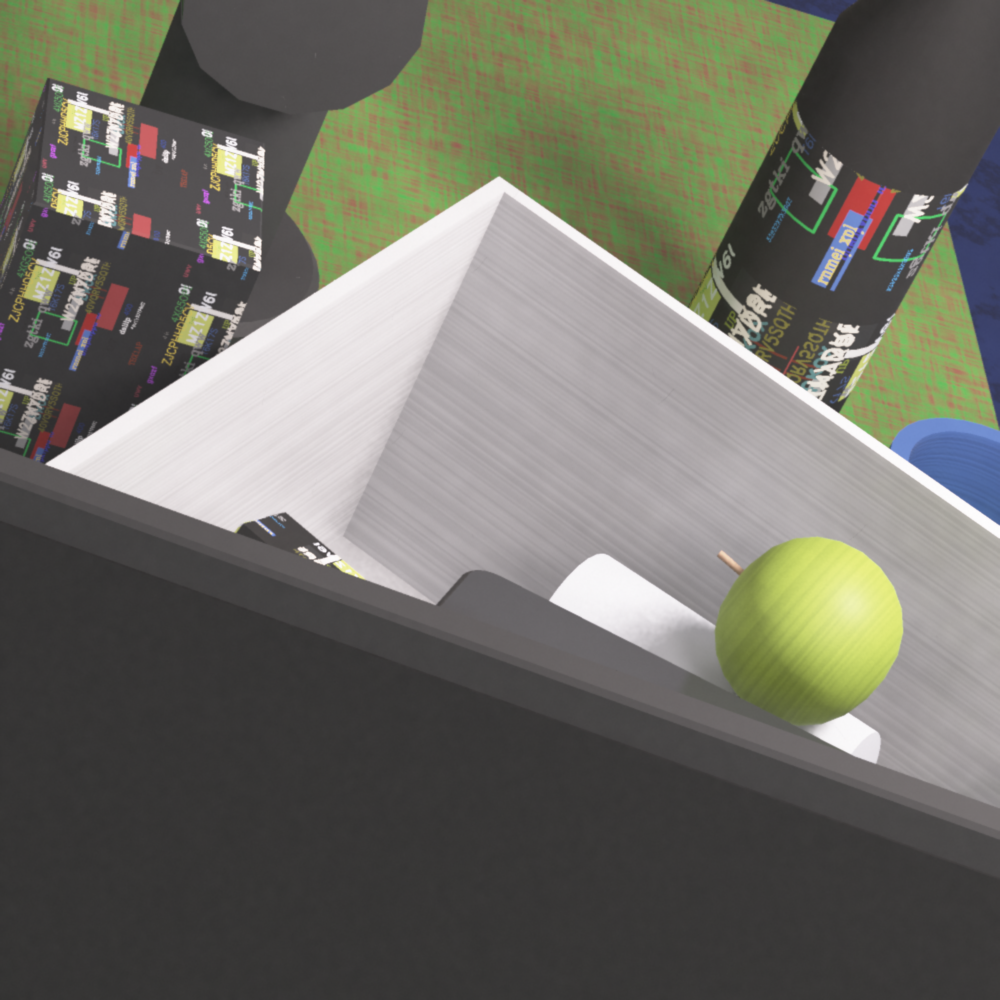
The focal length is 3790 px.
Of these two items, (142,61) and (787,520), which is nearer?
(787,520)

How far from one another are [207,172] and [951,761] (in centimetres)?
33.7

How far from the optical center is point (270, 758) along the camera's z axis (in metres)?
0.658

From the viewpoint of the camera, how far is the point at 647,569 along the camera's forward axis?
1359 millimetres

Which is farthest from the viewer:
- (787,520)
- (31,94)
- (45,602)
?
(31,94)

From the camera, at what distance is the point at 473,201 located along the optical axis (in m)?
1.314

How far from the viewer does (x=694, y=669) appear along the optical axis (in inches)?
49.91

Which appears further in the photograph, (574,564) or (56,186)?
(574,564)

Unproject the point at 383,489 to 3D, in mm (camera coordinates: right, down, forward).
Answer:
(-43, -4, 1405)

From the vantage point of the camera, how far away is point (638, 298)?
1.315m

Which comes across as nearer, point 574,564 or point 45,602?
point 45,602

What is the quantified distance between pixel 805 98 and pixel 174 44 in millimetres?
252

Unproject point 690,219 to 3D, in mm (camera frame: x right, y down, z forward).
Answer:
(85, -125, 1692)

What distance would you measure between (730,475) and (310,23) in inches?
8.80

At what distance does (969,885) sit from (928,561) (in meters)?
0.641

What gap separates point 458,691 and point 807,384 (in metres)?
0.899

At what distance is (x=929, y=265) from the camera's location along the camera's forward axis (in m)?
1.739

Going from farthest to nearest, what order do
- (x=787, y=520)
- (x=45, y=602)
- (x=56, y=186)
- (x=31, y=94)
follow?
(x=31, y=94) → (x=787, y=520) → (x=56, y=186) → (x=45, y=602)

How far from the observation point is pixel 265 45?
1.367m

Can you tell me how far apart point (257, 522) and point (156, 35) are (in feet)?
1.643

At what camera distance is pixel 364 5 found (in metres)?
1.359

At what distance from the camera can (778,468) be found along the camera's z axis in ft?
4.309

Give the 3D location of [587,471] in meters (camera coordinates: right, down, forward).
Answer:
(0.031, -0.010, 1.355)
